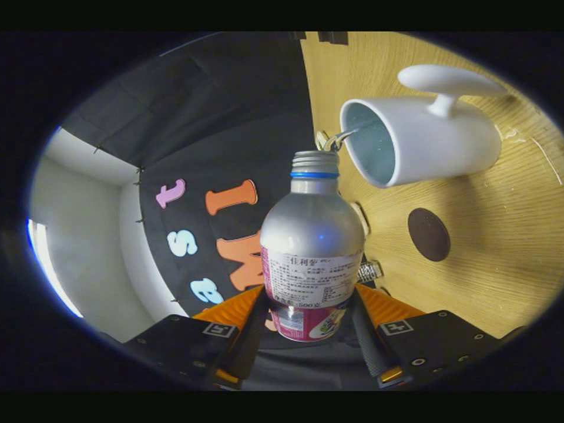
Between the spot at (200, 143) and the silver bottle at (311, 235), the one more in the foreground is the silver bottle at (311, 235).
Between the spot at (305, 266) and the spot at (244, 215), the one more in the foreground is the spot at (305, 266).
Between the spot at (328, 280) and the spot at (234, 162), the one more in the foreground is the spot at (328, 280).
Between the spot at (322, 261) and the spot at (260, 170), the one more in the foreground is the spot at (322, 261).
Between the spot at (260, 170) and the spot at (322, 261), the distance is 33 inches.
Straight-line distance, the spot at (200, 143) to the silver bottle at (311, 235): 40 inches.
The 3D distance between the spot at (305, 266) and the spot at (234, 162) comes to 35 inches.
